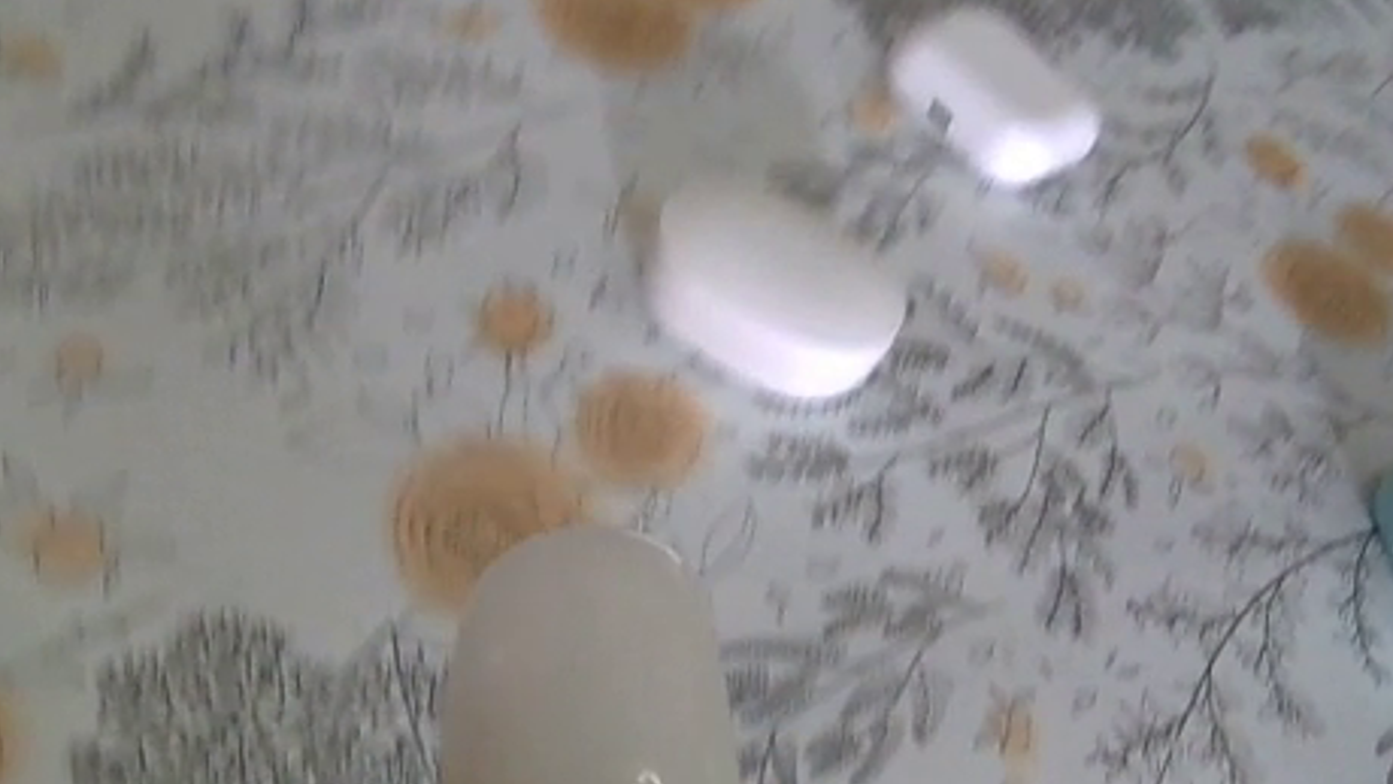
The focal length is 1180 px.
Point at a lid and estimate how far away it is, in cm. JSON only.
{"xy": [582, 697], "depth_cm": 7.5}
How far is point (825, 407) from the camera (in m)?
0.272
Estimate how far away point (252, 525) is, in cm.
22.4
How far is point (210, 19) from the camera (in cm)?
29.7
